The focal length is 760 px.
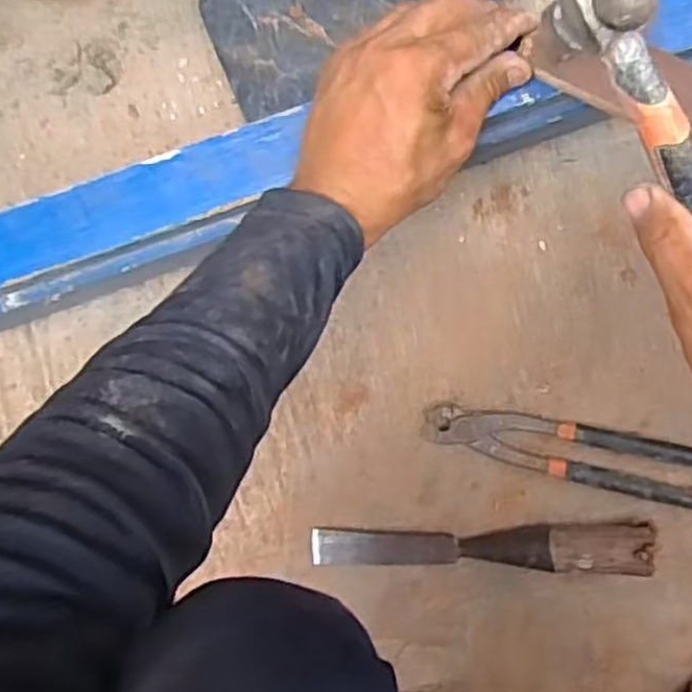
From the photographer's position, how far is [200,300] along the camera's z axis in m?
0.34

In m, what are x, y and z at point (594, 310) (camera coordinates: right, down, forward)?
(0.188, -0.027, 0.559)

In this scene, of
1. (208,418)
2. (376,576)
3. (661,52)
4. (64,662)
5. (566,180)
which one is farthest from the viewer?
(376,576)

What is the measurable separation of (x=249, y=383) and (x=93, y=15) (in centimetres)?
38.3

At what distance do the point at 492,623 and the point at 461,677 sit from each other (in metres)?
0.05

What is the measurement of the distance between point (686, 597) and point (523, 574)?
124mm

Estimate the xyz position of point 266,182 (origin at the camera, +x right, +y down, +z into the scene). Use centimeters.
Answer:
(-4.4, -9.4, 43.2)

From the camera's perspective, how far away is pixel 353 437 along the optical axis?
590 mm

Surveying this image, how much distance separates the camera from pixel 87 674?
260 mm

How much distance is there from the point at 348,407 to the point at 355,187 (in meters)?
0.25

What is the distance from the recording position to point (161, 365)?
32.2 cm

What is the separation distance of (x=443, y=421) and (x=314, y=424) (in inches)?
3.88

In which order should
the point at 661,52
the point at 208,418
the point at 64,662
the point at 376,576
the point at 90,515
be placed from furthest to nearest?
1. the point at 376,576
2. the point at 661,52
3. the point at 208,418
4. the point at 90,515
5. the point at 64,662

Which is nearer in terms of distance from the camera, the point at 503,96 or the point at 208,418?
the point at 208,418

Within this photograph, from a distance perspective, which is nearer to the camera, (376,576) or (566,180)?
(566,180)

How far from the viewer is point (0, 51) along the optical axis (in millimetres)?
581

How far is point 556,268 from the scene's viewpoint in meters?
0.56

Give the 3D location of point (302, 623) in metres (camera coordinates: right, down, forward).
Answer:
(-0.014, 0.098, 0.287)

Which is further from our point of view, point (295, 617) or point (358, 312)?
point (358, 312)

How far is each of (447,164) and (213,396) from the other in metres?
0.16

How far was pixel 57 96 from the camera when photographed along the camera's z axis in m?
0.58

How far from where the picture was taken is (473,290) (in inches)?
22.14

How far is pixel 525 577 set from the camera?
0.59 m
